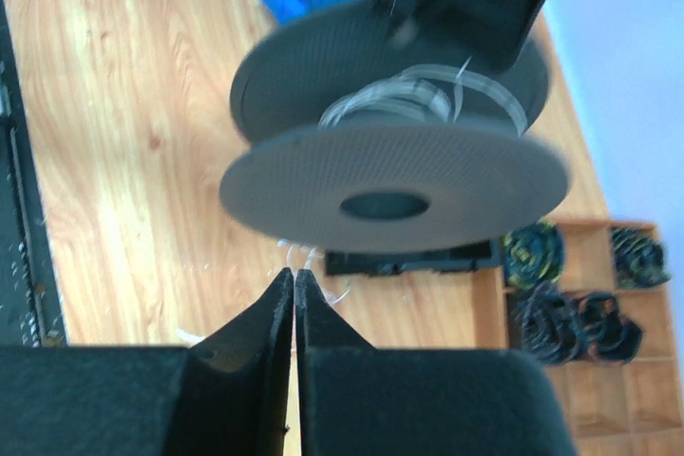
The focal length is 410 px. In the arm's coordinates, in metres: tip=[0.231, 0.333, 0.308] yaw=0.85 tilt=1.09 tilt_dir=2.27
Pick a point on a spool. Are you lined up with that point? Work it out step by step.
Spool: at (391, 166)
Going straight down, the gripper lands at: (230, 298)
Gap right in the picture ≈ 0.051 m
Gap up in the picture ≈ 0.056 m
Picture right, in the arm's axes = (cos(yaw), sin(yaw)) = (cos(0.85), sin(0.85)) = (0.660, 0.751)
Picture up, in the arm's axes = (-sin(yaw), cos(yaw)) = (-0.751, 0.660)
Move = gap right * picture right + gap up * picture up = 0.051 * (0.660, 0.751) + 0.056 * (-0.751, 0.660) = (-0.008, 0.075) m
Goal = tip + move = (0.231, 0.333) + (-0.008, 0.075) = (0.223, 0.408) m
Distance to move = sqrt((-0.008)^2 + 0.075^2) = 0.075 m
Lined up (within 0.02 m)? 0.075 >= 0.02, so no
